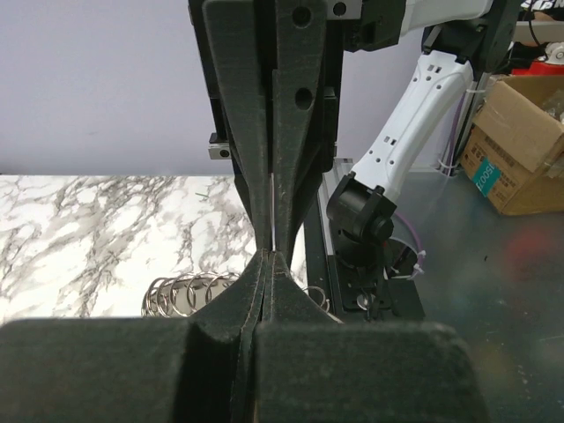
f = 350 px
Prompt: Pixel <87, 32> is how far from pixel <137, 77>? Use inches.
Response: 4.2

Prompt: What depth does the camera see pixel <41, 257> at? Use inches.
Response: 22.0

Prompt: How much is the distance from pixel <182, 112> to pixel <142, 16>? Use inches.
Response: 7.1

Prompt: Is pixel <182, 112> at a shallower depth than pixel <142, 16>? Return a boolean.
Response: false

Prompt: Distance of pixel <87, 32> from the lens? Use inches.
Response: 24.1

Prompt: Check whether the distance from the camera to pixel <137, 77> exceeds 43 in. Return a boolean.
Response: false

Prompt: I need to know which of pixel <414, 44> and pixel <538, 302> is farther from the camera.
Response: pixel <414, 44>

